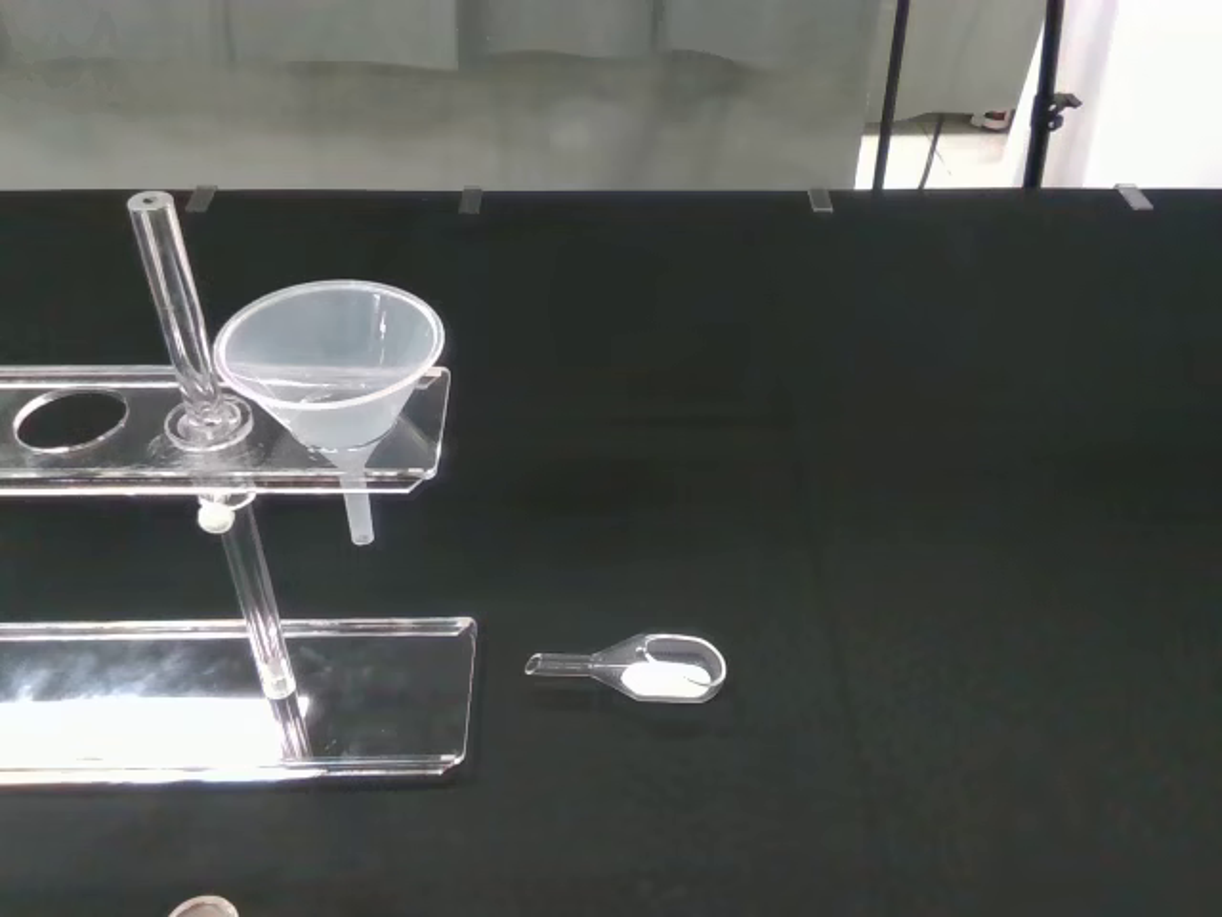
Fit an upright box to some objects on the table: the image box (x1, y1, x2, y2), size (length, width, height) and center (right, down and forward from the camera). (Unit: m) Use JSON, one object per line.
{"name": "clear glass scoop", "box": [525, 634, 726, 703], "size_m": [0.103, 0.028, 0.019], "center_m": [0.007, 0.111, 0.617]}

